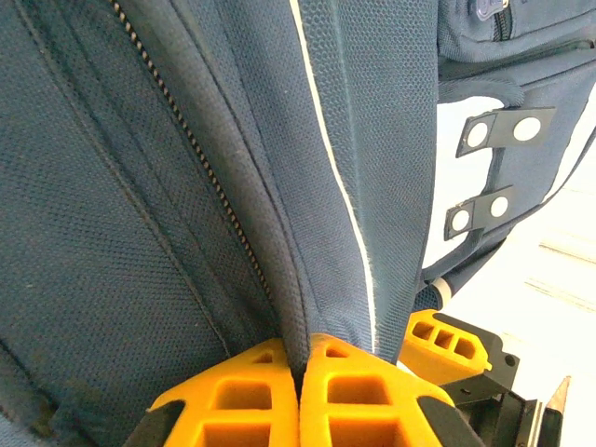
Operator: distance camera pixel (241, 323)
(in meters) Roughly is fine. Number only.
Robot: 0.09
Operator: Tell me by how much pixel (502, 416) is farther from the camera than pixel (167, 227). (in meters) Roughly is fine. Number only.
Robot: 0.11
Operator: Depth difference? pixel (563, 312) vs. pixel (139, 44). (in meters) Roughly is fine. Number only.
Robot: 0.54
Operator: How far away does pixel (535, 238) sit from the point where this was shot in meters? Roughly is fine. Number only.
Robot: 0.58
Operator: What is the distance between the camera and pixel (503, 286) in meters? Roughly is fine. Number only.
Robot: 0.56
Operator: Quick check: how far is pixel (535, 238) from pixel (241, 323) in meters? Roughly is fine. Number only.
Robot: 0.63
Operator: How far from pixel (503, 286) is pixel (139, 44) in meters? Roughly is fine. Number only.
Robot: 0.62
